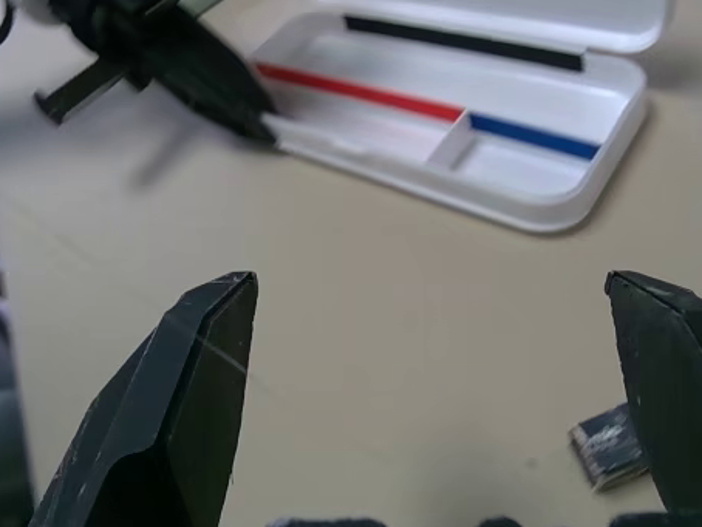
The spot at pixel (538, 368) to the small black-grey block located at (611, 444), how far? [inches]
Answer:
1.4 in
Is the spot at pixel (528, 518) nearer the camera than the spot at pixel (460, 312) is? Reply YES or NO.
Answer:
YES
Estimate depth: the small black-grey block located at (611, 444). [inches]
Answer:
6.5 in
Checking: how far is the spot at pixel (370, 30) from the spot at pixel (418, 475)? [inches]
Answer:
9.6 in
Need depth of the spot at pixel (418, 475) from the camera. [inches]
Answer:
7.3 in
